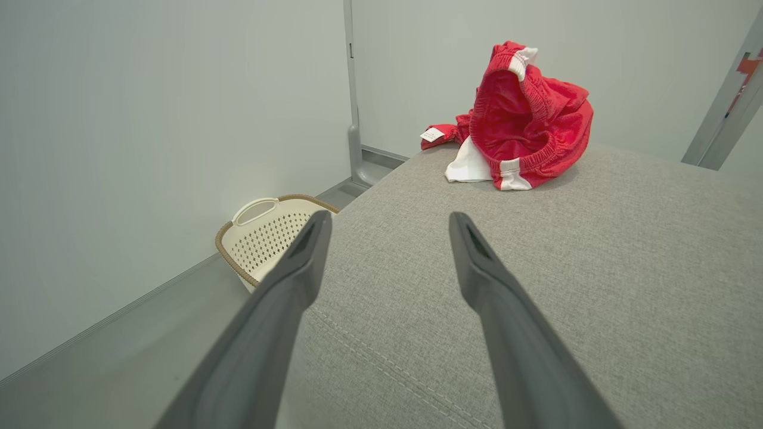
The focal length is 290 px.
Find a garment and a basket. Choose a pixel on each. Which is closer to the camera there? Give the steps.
Garment: at (526, 126), depth ≈ 34.6 cm
Basket: at (253, 242), depth ≈ 70.6 cm
Compare the depths: 34.6 < 70.6
Closer: garment
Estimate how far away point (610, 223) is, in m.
0.282
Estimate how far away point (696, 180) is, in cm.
34.4
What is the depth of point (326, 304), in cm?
25.4
